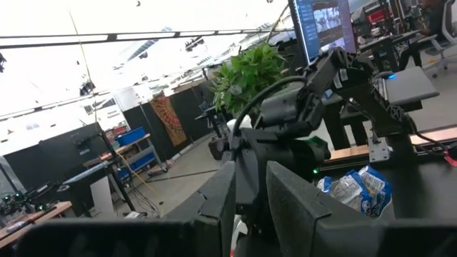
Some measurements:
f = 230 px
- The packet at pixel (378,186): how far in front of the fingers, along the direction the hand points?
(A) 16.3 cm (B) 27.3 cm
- B
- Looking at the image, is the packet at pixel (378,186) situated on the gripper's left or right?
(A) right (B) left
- A
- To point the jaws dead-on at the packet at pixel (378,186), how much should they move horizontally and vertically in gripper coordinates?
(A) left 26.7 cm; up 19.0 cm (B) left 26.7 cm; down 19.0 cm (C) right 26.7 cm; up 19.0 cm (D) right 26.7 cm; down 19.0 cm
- D
